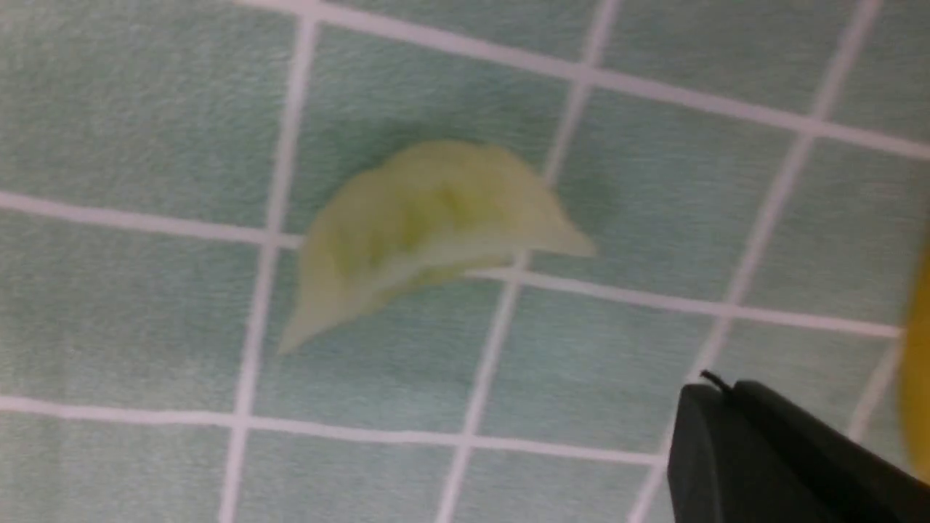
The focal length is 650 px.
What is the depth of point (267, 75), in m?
0.12
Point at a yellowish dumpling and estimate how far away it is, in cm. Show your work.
Location: (428, 224)
Edge pixels: (391, 157), (432, 283)
Span in the image = √((432 - 391)² + (283 - 157)²) = 133 px
Real span ≈ 2.7 cm
Depth = focal length · real span / span in the image = 650 · 2.7 / 133 = 13.2 cm
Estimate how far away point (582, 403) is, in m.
0.15
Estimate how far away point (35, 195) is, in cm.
12.0
